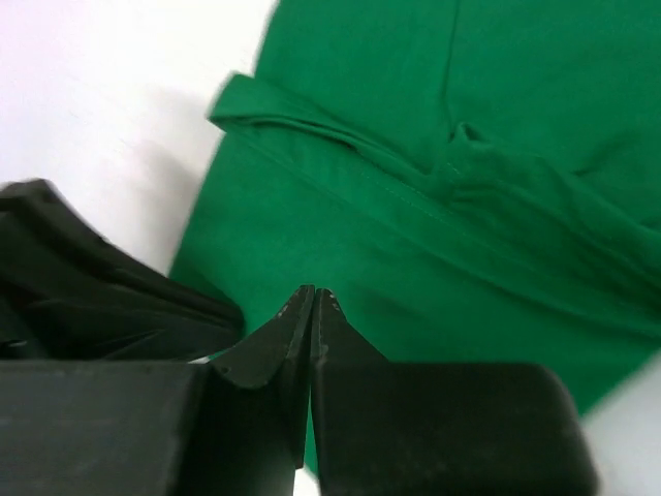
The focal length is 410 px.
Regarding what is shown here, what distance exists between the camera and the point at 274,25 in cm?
20.4

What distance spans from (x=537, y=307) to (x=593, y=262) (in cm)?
2.6

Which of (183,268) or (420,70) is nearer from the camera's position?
(420,70)

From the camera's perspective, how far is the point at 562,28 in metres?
0.139

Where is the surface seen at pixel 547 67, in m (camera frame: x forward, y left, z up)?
(0.144, -0.078, 0.067)

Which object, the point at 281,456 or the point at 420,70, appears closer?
the point at 281,456

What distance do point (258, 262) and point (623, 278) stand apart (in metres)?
0.174

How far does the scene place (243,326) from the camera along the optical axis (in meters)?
0.248

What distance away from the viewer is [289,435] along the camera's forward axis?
0.092 meters

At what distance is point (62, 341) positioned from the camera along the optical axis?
199 mm

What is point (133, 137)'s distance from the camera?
0.928ft

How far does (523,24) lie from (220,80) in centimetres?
15.9

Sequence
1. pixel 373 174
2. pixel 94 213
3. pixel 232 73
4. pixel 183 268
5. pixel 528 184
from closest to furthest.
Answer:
pixel 528 184 < pixel 373 174 < pixel 232 73 < pixel 183 268 < pixel 94 213

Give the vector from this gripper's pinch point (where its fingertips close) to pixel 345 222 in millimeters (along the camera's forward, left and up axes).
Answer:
(52, -14, 32)

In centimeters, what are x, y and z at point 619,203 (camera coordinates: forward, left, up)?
(14.2, -10.3, 1.8)

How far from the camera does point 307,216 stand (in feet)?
0.704

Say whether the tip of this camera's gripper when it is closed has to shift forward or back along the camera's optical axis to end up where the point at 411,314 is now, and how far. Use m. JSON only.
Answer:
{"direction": "forward", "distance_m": 0.041}

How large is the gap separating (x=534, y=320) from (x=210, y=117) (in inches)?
7.74

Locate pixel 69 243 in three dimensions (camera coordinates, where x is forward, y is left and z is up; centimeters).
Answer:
(20.5, 13.4, 0.6)

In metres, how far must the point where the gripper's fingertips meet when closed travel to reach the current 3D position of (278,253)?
0.084

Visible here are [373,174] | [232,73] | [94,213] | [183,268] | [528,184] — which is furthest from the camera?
[94,213]

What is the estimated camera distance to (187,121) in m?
0.251

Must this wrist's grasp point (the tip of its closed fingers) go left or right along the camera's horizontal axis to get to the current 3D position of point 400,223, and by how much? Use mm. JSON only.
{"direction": "right", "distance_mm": 38}

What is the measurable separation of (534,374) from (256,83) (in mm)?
214

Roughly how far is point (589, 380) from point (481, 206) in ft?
0.260

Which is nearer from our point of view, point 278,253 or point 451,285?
point 451,285

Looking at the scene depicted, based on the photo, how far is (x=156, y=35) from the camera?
25.3cm
